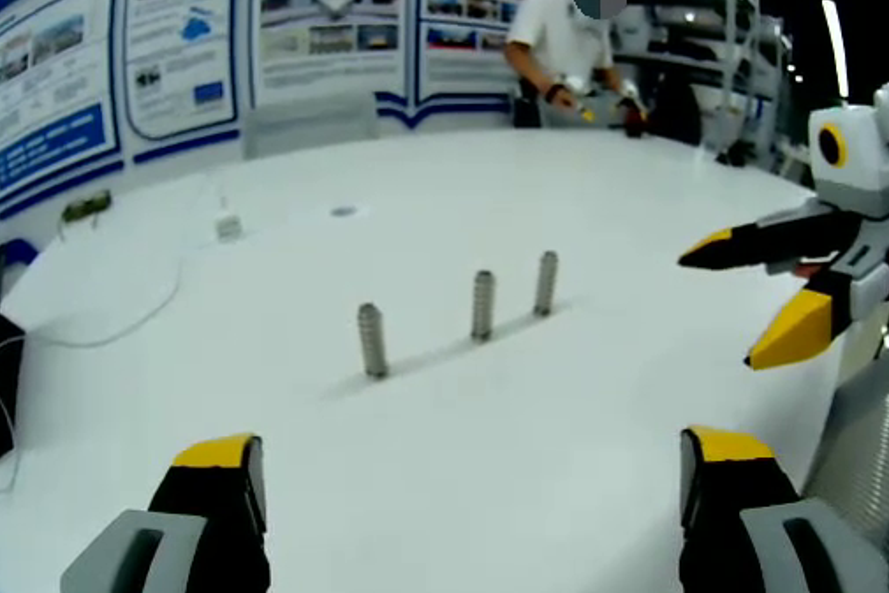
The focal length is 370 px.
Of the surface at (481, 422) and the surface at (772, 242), the surface at (481, 422) is lower.
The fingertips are 0.09 meters off the work surface.
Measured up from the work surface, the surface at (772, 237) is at 0.12 meters.
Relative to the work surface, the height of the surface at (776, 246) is 0.11 meters.
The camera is 0.19 meters above the work surface.
